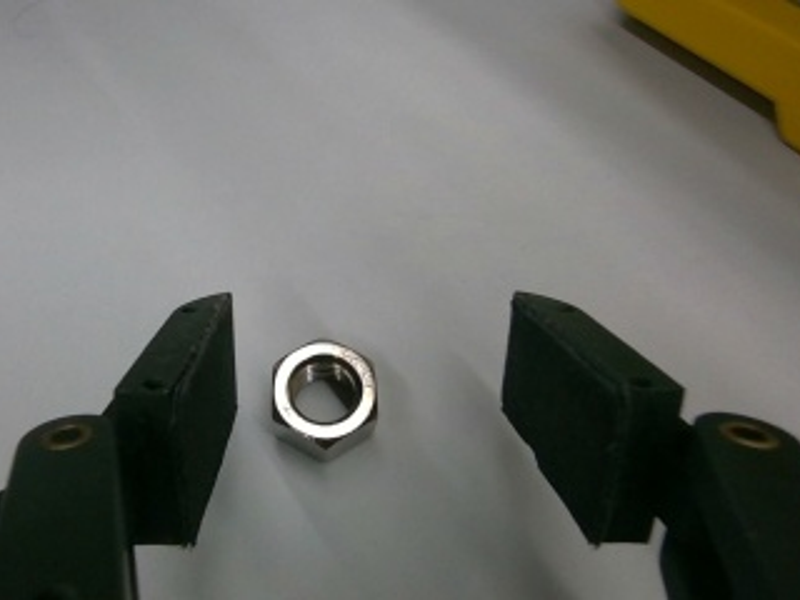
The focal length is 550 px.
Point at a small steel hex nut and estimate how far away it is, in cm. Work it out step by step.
Pixel: (321, 361)
Opposite edges: (325, 341), (325, 458)
Span in pixels = 458 - 341 = 117 px
Real span: about 2.4 cm
Distance from the camera = focal length * real span / span in pixels = 550 * 2.4 / 117 = 11.3 cm
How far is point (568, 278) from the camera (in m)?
0.134
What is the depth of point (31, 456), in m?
0.059
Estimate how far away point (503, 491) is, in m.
0.107
